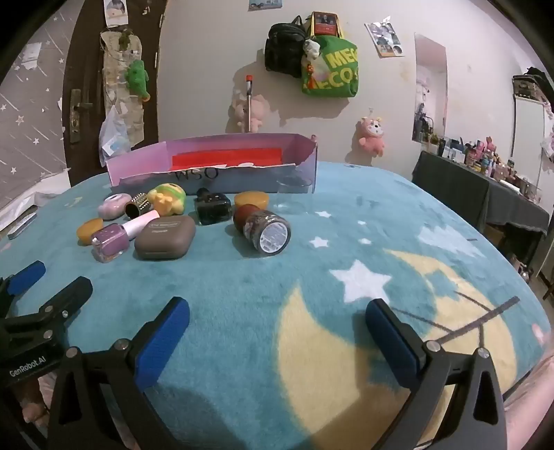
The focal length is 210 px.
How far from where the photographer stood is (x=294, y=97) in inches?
41.67

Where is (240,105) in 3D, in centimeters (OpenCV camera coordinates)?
(-21.3, -78.1, 104.3)

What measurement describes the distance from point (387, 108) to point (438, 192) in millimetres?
609

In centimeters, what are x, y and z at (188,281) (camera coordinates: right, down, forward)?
(-5.9, 2.7, 13.1)

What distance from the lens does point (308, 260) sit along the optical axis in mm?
153

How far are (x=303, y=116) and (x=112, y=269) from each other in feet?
4.220

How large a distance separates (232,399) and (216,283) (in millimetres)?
76

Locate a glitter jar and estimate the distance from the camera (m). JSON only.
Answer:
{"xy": [268, 234], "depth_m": 0.153}

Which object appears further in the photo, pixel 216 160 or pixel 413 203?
pixel 216 160

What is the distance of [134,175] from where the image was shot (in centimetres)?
23.3

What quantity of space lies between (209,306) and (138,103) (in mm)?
1351

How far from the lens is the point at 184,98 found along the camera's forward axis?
3.498 feet

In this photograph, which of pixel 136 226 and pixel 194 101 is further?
pixel 194 101

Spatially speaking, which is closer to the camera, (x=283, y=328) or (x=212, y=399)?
(x=212, y=399)

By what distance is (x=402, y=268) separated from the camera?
142mm

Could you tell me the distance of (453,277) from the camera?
129 mm

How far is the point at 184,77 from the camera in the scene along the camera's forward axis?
3.221ft

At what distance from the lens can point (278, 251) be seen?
0.161 metres
